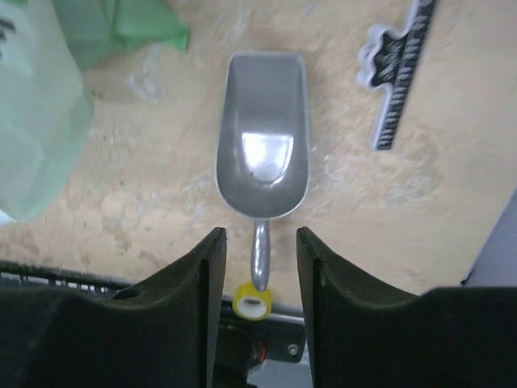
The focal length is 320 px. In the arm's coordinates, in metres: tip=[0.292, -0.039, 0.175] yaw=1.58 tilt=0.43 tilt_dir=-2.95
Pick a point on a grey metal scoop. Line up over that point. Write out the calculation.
Grey metal scoop: pixel (262, 149)
Spot straight below the gripper: (277, 135)
Offset right in the image ≈ -0.014 m
Offset up in the image ≈ -0.014 m
Image right, in the arm's axes = (cos(yaw), sin(yaw)) = (cos(1.58), sin(1.58)) = (-0.009, 1.000)
Image up, in the arm's axes = (-sin(yaw), cos(yaw)) = (-1.000, -0.009)
Move = offset right * image right + offset up * image up = -0.014 * (-0.009, 1.000) + (-0.014) * (-1.000, -0.009) = (0.014, -0.014) m
Goal = tip + move = (0.292, -0.039) + (0.014, -0.014) = (0.306, -0.053) m
Length of the move = sqrt(0.014^2 + (-0.014)^2) = 0.01980 m
Lined up already (within 0.02 m)? 0.01980 < 0.02, so yes
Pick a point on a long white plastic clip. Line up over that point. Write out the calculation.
Long white plastic clip: pixel (388, 58)
Spot straight below the gripper: (277, 135)
Offset right in the image ≈ 0.084 m
Offset up in the image ≈ 0.067 m
Image right, in the arm's axes = (cos(yaw), sin(yaw)) = (cos(1.58), sin(1.58)) = (-0.009, 1.000)
Image up, in the arm's axes = (-sin(yaw), cos(yaw)) = (-1.000, -0.009)
Move = offset right * image right + offset up * image up = 0.084 * (-0.009, 1.000) + 0.067 * (-1.000, -0.009) = (-0.068, 0.083) m
Goal = tip + move = (0.292, -0.039) + (-0.068, 0.083) = (0.224, 0.044) m
Length of the move = sqrt((-0.068)^2 + 0.083^2) = 0.107 m
Lined up already (within 0.02 m)? 0.107 >= 0.02, so no
